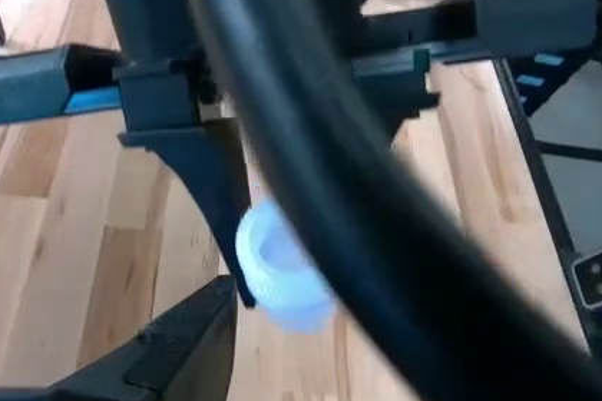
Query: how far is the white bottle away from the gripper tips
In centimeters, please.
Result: 2.4 centimetres.
